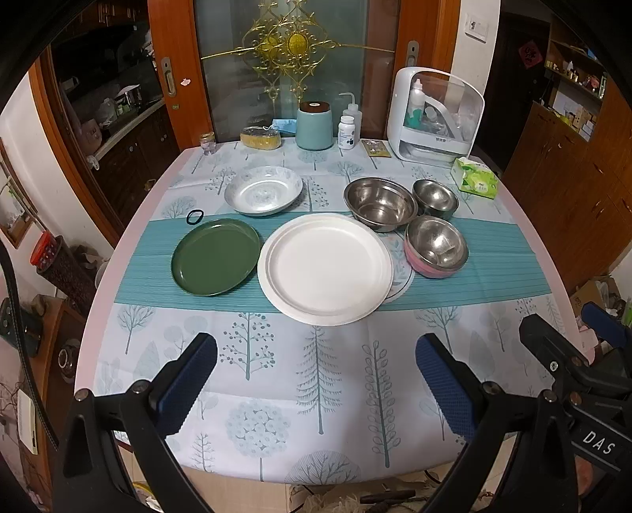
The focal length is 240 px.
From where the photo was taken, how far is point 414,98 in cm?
48.9

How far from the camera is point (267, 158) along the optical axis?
633mm

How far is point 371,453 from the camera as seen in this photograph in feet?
0.801

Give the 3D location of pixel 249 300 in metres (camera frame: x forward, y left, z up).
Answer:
(0.378, 0.104, -0.052)

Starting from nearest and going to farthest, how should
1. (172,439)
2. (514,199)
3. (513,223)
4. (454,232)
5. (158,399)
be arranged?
(158,399) < (172,439) < (454,232) < (513,223) < (514,199)

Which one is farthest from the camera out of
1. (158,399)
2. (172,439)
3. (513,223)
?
(513,223)

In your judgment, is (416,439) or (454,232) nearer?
(416,439)

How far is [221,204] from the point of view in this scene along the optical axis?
516 mm

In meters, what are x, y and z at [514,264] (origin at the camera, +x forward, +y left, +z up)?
(0.423, -0.467, 0.008)

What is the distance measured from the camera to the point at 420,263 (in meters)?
0.358

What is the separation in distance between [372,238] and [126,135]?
1.644m

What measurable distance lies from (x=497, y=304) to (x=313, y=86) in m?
0.766

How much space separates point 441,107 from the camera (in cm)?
47.4

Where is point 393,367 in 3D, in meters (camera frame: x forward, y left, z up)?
(0.315, -0.113, -0.144)

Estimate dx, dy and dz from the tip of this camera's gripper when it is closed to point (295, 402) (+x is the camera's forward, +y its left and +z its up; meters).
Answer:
(0.158, 0.025, -0.146)

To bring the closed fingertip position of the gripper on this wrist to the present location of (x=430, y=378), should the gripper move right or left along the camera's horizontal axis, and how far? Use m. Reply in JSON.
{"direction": "right", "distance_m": 0.052}

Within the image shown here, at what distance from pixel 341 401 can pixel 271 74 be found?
845 millimetres

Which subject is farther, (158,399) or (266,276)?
(266,276)

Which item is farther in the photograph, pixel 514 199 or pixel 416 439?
pixel 514 199

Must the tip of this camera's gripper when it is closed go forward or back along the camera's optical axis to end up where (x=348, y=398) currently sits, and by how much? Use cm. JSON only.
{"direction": "forward", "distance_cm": 16.1}

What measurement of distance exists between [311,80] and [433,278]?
0.665 m

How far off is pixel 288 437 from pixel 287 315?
0.176 m

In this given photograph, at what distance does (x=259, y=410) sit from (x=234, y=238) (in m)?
0.306

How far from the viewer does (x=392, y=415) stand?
0.902 feet

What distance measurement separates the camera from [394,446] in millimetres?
248

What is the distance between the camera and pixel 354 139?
0.658m

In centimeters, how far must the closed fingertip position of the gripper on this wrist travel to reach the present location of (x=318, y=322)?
21.8
